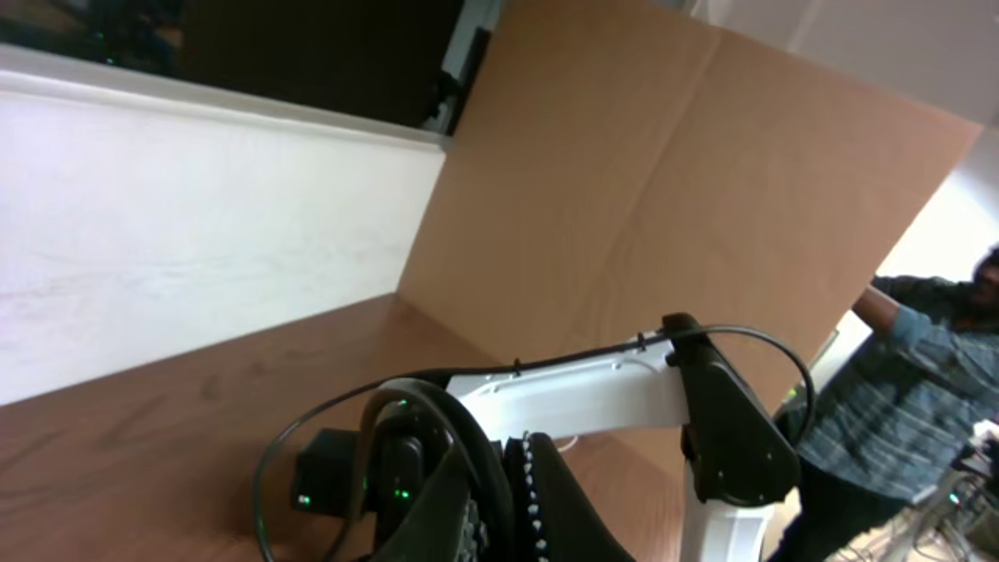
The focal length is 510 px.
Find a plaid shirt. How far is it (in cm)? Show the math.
Position in the image: (907, 398)
Endpoints: (868, 488), (965, 284)
Span in pixels = √((965 - 868)² + (488 - 284)²) = 226 px
Physical span ≈ 55.6 cm
Depth = focal length × physical span / span in pixels = 510 × 55.6 / 226 = 125.5 cm
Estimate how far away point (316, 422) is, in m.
0.747
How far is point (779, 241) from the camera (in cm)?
88.3
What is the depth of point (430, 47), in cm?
117.8
